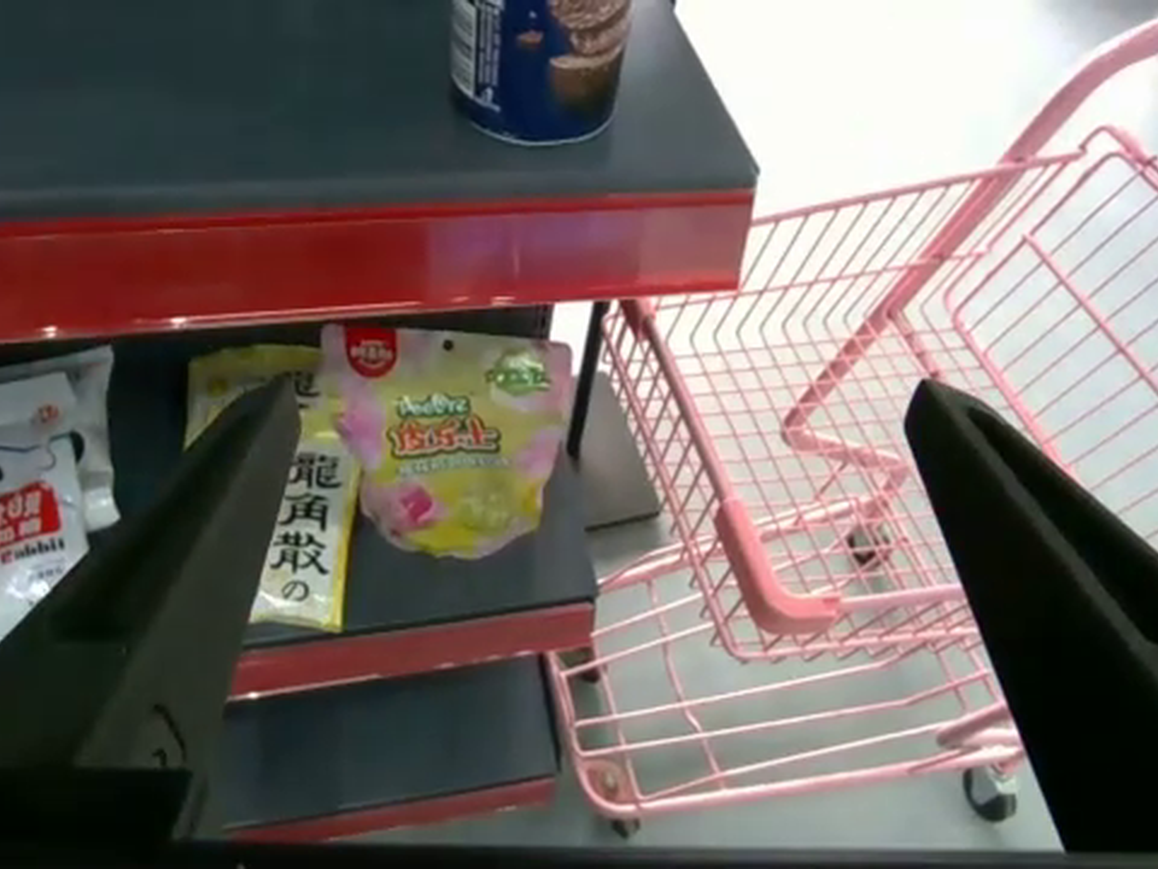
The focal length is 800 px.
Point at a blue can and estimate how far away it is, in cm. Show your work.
Pixel: (536, 49)
Edge pixels: (452, 72), (618, 72)
Size in pixels = 618 - 452 = 166 px
True size ≈ 5.9 cm
Depth = focal length × true size / size in pixels = 800 × 5.9 / 166 = 28.4 cm
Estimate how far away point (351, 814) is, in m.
0.911
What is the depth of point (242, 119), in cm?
28.9
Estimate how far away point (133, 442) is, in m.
0.680
